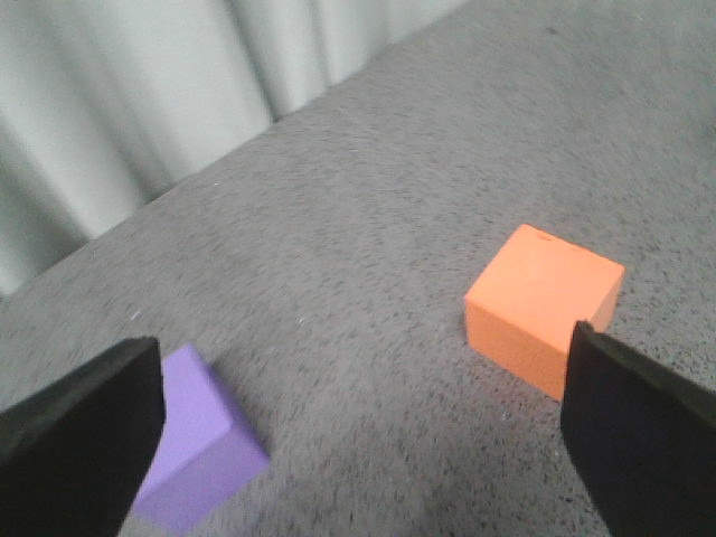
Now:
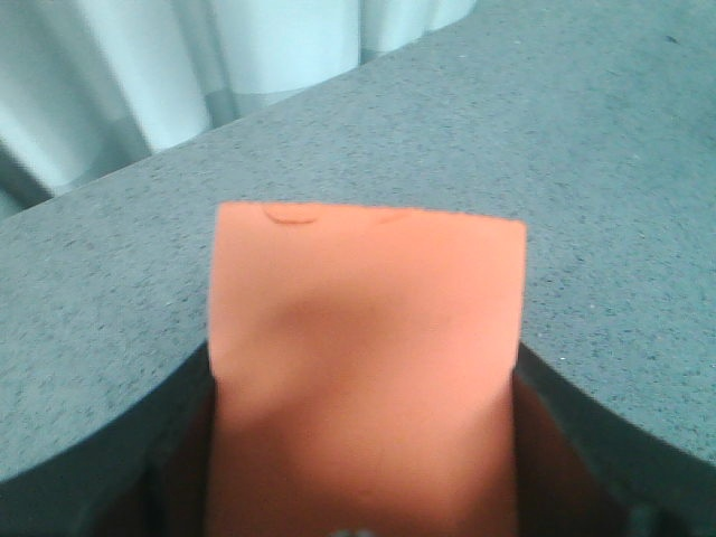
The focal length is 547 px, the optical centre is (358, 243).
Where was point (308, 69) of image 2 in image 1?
[216, 138]
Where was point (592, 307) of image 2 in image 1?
hidden
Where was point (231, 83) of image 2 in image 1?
[156, 171]
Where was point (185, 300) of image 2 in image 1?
hidden
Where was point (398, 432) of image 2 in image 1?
out of view
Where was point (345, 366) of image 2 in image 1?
out of view
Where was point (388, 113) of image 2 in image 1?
[294, 154]
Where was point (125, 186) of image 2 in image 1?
[64, 272]
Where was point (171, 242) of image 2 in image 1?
[103, 306]
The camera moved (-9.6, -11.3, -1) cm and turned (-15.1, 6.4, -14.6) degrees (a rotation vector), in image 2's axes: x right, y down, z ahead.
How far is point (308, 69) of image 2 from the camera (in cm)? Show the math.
Same point in image 1: (216, 138)
Lens distortion: small
Corrected for the turn = (216, 138) rotated by (15.1, -6.4, 14.6) degrees = (186, -76)
Parallax in y = -76 - 69 = -145 px
Pixels from centre = -76 - 243 = -319 px
Depth = (focal length · move down - pixels from centre · move ahead) / parallax = (547 · (-11.3) - (-319) · (-1)) / (-145) = (-6181.1 - 319) / (-145) = -6500.1 / (-145) = 44.8 cm
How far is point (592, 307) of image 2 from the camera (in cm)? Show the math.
Same point in image 1: hidden, so can't triangulate
Depth by eye ≈ 38.6 cm
